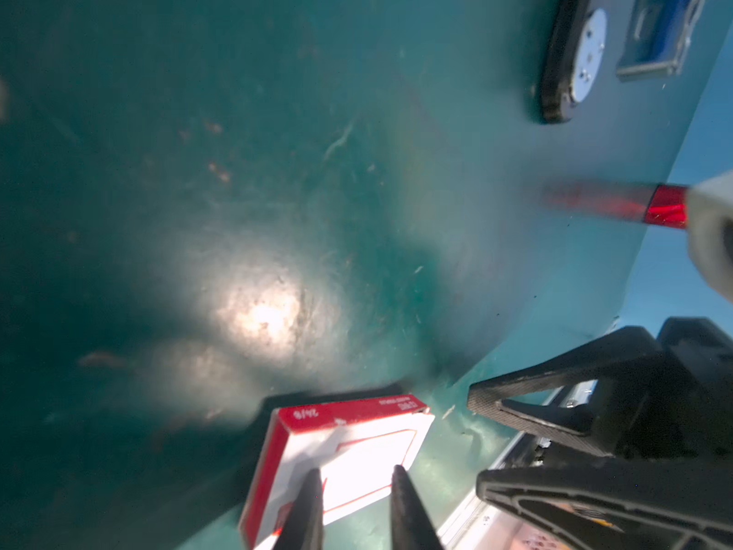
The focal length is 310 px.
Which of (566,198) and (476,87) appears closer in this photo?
(476,87)

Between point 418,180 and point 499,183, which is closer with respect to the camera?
point 418,180

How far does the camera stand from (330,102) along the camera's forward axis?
0.071 m

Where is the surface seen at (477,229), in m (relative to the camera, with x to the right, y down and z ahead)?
(0.046, -0.017, 0.133)

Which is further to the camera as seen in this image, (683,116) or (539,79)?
(683,116)

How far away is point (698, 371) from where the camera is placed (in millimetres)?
124

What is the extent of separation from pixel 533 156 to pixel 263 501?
6.50 inches

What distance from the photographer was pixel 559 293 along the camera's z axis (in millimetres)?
249

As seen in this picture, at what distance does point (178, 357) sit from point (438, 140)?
9.1 cm

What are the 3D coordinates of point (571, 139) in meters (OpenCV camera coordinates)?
(0.108, -0.066, 0.173)

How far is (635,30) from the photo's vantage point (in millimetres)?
123

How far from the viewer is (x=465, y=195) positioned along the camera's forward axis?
0.392 feet

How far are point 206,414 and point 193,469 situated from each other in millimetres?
15

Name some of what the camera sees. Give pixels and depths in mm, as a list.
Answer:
- small white-and-red cardboard box (364, 447): 103 mm

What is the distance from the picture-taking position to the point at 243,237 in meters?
0.065

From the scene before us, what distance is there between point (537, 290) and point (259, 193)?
20.2 centimetres

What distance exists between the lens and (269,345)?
7.7cm

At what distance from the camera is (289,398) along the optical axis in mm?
87
